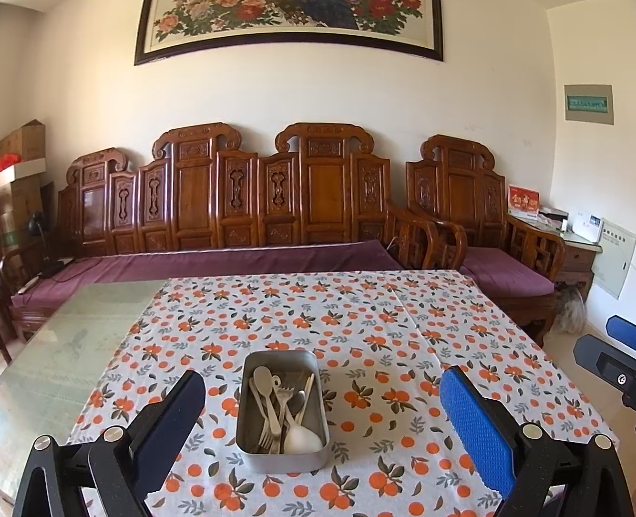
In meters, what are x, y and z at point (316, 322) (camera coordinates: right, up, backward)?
(-0.004, -0.148, -0.667)

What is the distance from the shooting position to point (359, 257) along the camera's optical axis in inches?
53.22

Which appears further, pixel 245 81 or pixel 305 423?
pixel 245 81

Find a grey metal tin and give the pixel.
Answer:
(282, 453)

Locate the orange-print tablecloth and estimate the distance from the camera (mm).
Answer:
[372, 327], 650 mm

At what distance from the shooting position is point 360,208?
154.9 centimetres

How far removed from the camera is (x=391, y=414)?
414 mm

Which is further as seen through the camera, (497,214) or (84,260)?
(497,214)

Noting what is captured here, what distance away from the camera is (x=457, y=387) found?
0.09 meters

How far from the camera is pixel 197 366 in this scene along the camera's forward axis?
0.51 m

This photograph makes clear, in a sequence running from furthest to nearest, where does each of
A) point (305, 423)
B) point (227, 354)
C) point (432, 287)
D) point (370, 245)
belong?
point (370, 245), point (432, 287), point (227, 354), point (305, 423)

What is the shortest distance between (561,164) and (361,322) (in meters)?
2.13

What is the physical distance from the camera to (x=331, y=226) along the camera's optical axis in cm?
154.7

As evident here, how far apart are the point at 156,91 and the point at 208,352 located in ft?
5.19

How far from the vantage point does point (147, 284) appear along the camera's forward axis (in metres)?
0.84

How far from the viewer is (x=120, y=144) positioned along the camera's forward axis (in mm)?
1388

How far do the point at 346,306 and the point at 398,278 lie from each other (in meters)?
0.25

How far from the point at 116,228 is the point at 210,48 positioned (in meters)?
1.17

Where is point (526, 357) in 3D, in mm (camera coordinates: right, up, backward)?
(477, -214, -518)
